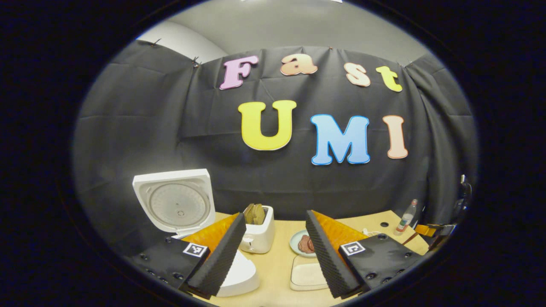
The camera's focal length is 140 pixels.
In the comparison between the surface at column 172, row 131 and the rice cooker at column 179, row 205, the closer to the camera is the rice cooker at column 179, row 205.
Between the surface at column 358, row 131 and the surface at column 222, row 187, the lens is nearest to the surface at column 358, row 131.
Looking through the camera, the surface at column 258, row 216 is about 20.2 inches away.
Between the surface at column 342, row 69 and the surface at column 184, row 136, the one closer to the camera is the surface at column 342, row 69.
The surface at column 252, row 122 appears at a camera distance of 31.0 inches.
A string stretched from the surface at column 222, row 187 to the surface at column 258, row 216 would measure 17.8 inches.
